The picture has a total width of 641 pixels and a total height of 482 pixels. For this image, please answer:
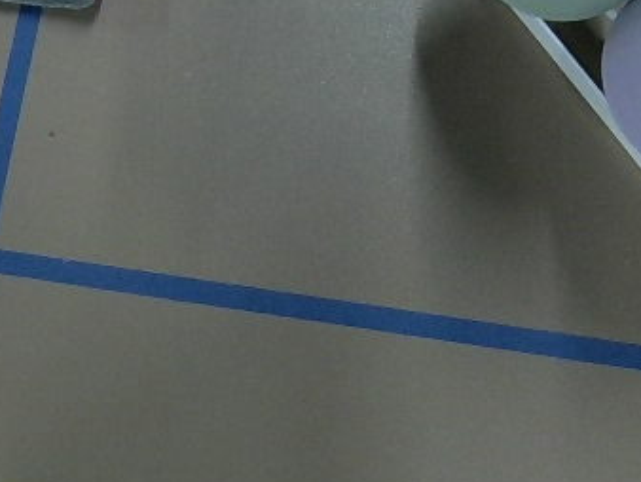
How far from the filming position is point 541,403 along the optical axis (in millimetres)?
358

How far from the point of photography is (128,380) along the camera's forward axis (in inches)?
14.16

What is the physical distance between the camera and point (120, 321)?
1.189 feet

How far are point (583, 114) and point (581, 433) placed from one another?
13.1 cm

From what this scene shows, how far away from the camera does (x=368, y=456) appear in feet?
1.168

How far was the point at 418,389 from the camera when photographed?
14.12 inches

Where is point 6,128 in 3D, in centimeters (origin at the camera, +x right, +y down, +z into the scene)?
(-13.5, -4.9, 37.1)

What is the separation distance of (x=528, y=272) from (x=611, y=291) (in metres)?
0.034

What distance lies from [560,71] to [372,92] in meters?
0.080

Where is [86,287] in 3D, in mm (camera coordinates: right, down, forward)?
(-98, 19, 364)

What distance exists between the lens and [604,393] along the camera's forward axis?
0.358 m

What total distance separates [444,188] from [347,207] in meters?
0.041

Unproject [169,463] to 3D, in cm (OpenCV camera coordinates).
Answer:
(-6.1, 9.0, 35.6)

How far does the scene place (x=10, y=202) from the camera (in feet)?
1.207

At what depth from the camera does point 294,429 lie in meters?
0.357

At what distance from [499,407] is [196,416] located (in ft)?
0.402

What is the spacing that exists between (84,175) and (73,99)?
34mm

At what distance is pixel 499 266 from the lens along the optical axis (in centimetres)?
36.4
